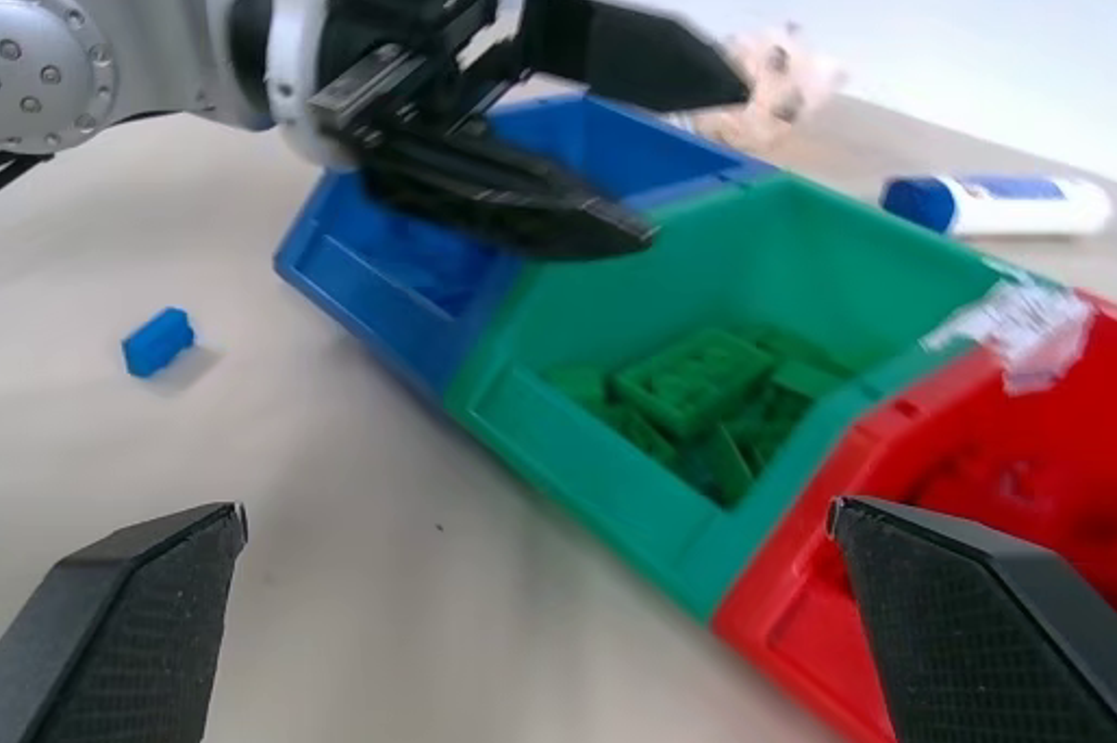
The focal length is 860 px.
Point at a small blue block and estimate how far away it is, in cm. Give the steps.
Position in the image: (168, 335)
Endpoints: (126, 367), (188, 319)
Apparent span = sqrt((188 - 126)^2 + (367 - 319)^2) = 78 px
Real span: about 3.3 cm
Depth = focal length * real span / apparent span = 860 * 3.3 / 78 = 36.4 cm
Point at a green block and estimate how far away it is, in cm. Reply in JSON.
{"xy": [781, 253], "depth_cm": 35.6}
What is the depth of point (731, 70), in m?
0.25
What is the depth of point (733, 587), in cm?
22.5
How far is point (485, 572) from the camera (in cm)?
27.5
